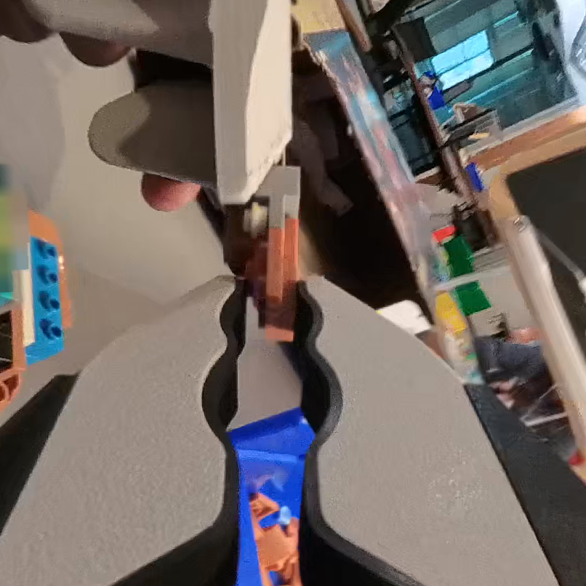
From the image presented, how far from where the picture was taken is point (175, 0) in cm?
12.9

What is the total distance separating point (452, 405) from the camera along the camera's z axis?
0.092 metres

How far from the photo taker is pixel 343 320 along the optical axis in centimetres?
11.1

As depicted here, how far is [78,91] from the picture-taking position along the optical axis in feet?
0.906

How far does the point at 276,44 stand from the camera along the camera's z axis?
4.96 inches

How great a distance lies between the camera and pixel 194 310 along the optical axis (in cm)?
11.2

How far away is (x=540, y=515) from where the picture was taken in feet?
0.243

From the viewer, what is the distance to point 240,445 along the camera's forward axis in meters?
0.179

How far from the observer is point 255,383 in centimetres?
32.5
